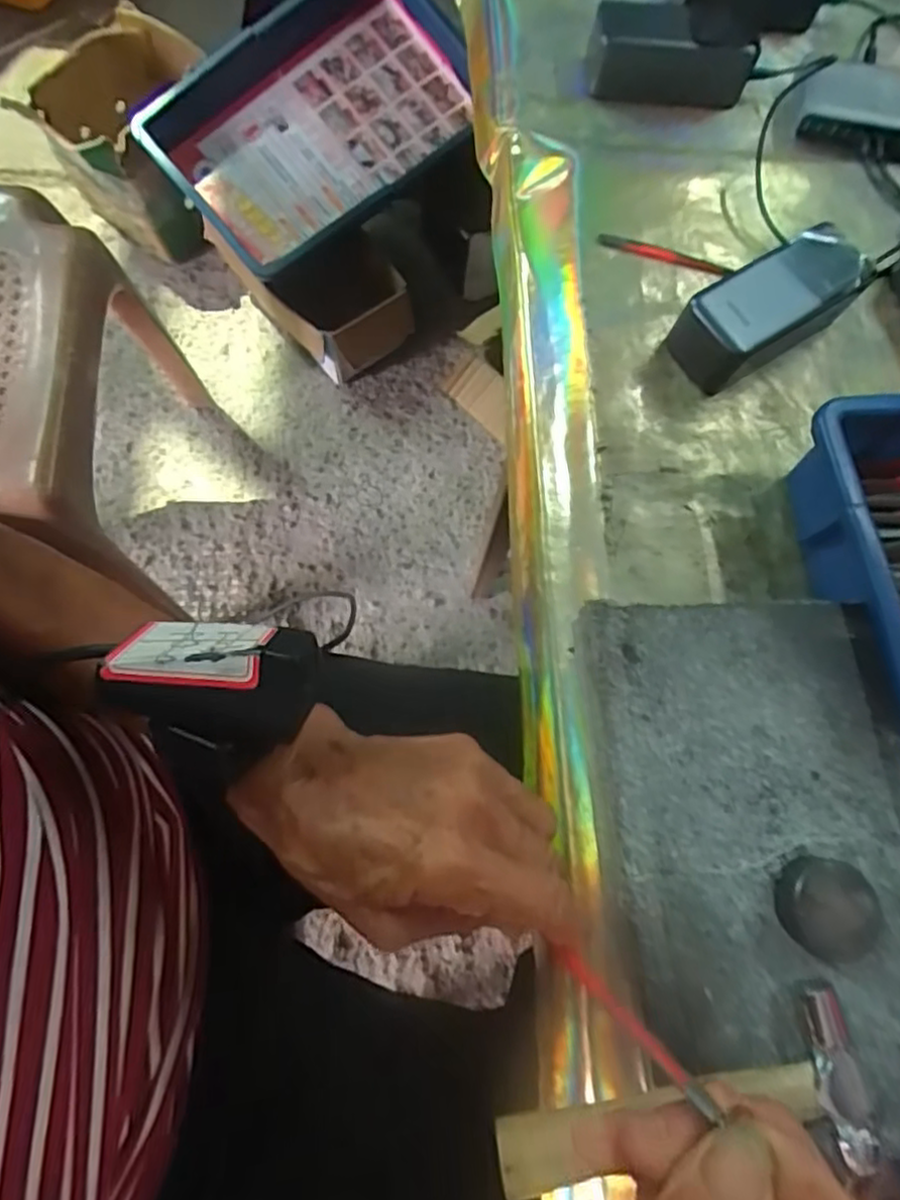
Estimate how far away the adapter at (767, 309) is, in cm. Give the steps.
Endpoints: (675, 365), (859, 251)
Physical size ≈ 14.4 cm
Size in pixels = √((859 − 675)² + (365 − 251)²) = 216 px
Focal length ≈ 680 px
Distance = focal length × physical size ÷ size in pixels = 680 × 14.4 ÷ 216 = 45.3 cm
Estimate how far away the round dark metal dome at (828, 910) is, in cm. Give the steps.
Endpoints: (834, 858), (834, 966)
Physical size ≈ 4.8 cm
Size in pixels = 966 − 858 = 108 px
Distance = focal length × physical size ÷ size in pixels = 680 × 4.8 ÷ 108 = 30.2 cm
